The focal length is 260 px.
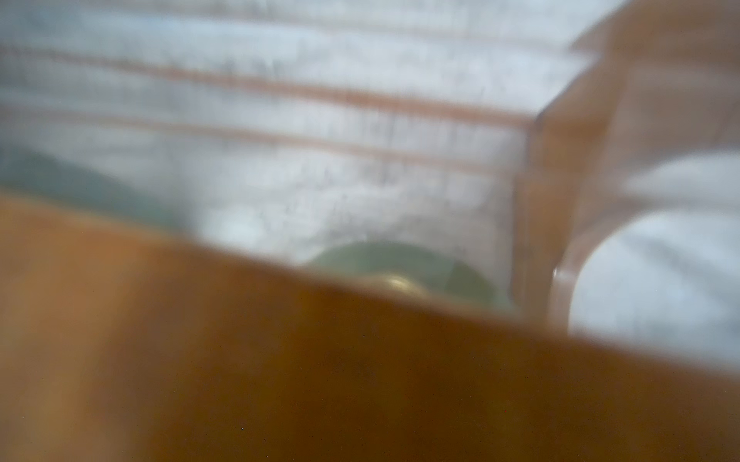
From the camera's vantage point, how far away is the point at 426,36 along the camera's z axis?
0.696 ft

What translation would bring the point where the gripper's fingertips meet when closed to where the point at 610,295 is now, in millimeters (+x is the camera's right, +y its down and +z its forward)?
(139, -14, 61)

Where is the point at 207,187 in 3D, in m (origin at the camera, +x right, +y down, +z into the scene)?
(-0.123, -0.029, 0.194)

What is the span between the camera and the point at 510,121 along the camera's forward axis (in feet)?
0.61

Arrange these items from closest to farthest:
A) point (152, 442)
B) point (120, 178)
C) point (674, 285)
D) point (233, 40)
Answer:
point (152, 442) < point (674, 285) < point (120, 178) < point (233, 40)

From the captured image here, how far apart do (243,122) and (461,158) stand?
0.17 meters

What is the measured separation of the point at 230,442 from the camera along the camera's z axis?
0.286 feet

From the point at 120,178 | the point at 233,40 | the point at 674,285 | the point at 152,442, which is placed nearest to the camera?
the point at 152,442

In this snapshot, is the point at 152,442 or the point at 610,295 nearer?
the point at 152,442

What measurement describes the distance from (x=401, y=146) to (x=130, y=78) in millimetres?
242

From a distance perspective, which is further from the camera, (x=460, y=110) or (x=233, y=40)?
(x=233, y=40)

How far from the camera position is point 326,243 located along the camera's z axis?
177 mm

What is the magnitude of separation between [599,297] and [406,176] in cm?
13.7

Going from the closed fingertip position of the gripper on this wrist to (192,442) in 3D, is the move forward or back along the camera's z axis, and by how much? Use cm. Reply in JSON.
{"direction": "back", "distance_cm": 2.5}

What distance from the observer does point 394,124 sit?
0.19 meters

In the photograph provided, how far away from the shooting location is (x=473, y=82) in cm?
19.8

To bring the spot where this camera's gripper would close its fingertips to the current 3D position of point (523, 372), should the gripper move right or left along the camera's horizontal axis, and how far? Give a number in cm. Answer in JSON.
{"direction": "right", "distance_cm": 4.6}

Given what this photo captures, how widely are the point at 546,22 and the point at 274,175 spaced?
0.794ft

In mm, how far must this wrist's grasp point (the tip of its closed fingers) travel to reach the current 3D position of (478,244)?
107

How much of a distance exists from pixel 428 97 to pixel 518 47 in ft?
0.27

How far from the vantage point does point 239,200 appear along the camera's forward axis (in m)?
0.19

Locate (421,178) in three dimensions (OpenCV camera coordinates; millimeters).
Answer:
(35, -34, 183)

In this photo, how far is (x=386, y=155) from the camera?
18.9 cm

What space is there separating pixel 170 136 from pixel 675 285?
36.1 centimetres

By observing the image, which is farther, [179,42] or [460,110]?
[179,42]

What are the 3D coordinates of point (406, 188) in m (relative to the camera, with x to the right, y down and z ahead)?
(0.024, -0.027, 0.182)

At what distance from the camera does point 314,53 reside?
216 mm
